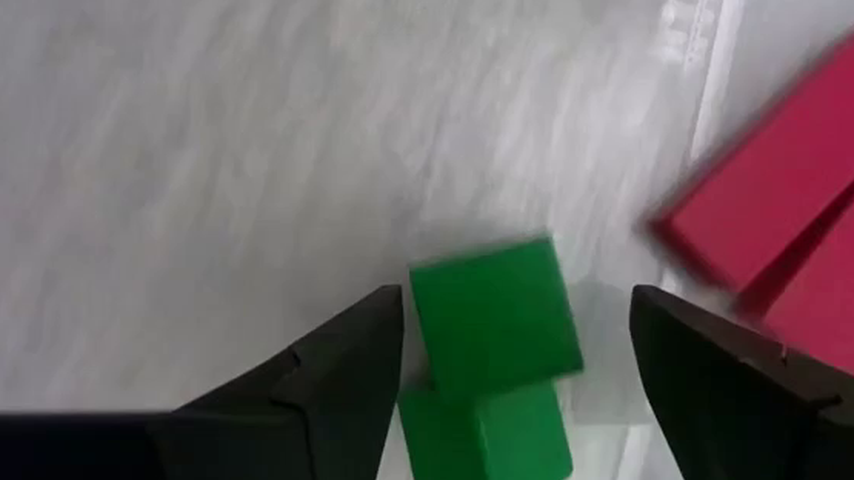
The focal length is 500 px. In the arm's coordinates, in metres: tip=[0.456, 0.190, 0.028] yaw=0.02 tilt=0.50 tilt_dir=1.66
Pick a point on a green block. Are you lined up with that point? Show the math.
Green block: pixel (493, 317)
Spot straight below the gripper: (510, 308)
Error right in the image ~ -0.004 m
Error up in the image ~ -0.002 m
Image right, in the arm's axes = (cos(yaw), sin(yaw)) = (cos(0.02), sin(0.02)) = (1.000, 0.020)
Image up, in the arm's axes = (-sin(yaw), cos(yaw)) = (-0.020, 1.000)
Move = error right * image right + error up * image up = -0.004 * (1.000, 0.020) + (-0.002) * (-0.020, 1.000) = (-0.004, -0.002) m
Goal = tip + move = (0.456, 0.190) + (-0.004, -0.002) = (0.452, 0.188) m
Distance to move = sqrt((-0.004)**2 + (-0.002)**2) = 0.004 m
Lined up (within 0.02 m)? 0.004 < 0.02, so yes
